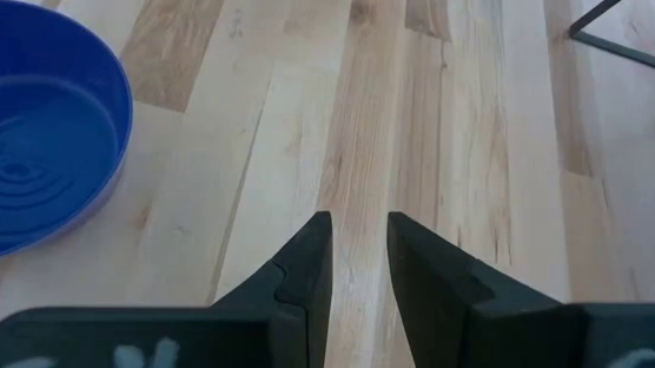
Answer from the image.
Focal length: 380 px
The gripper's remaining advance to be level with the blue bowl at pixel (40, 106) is 101 mm.
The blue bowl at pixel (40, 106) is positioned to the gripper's left.
